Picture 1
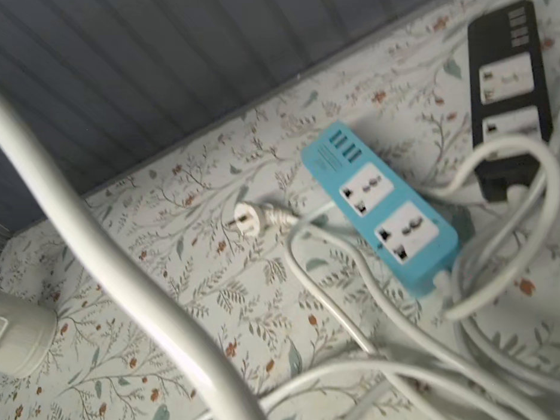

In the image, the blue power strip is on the right.
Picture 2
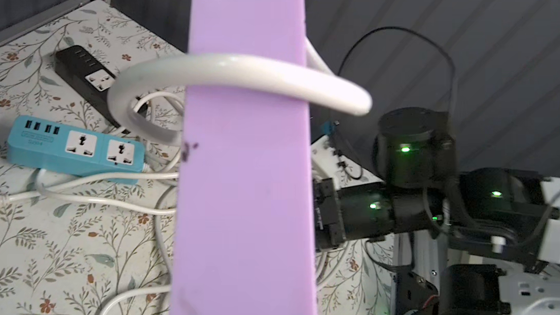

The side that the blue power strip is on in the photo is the left.
